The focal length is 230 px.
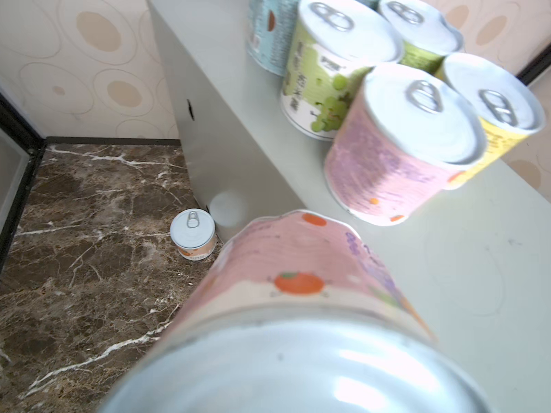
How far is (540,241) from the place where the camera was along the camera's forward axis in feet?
0.56

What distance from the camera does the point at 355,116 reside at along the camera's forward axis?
0.420ft

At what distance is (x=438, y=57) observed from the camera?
163mm

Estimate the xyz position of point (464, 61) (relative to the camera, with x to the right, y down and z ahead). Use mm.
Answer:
(139, -100, 160)

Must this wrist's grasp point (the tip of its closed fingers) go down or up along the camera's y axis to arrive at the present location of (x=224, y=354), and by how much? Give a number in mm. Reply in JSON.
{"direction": "up", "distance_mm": 23}

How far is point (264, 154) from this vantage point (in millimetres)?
170

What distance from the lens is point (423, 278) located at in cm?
13.9

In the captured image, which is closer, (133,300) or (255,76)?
(255,76)

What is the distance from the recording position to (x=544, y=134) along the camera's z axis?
22.27 inches

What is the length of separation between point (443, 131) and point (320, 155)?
80 millimetres

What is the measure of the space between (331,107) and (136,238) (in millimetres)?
459

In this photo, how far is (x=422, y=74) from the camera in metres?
0.14

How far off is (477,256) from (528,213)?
87mm

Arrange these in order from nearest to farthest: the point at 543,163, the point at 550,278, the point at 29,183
the point at 550,278, the point at 29,183, the point at 543,163

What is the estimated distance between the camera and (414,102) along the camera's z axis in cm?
12.4

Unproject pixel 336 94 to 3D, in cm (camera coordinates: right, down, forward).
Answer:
(4.1, -7.0, 15.1)

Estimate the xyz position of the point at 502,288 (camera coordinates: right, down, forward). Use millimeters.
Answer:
(156, 52, 146)

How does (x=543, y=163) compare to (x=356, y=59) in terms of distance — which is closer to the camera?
(x=356, y=59)

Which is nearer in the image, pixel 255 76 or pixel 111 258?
pixel 255 76

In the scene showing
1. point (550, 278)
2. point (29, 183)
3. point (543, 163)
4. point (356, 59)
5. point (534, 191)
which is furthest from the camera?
point (543, 163)

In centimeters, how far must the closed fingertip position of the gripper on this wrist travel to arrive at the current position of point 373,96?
11.7

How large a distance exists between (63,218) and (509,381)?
643 millimetres

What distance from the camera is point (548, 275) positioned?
0.16 meters

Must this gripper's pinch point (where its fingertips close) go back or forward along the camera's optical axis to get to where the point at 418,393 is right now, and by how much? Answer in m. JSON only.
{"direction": "back", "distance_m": 0.046}

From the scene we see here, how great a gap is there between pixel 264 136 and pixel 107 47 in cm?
44.4

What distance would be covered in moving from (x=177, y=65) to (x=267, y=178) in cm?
15.6

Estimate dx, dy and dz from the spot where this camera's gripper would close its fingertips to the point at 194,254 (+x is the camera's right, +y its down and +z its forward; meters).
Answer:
(-0.156, 0.032, 0.351)
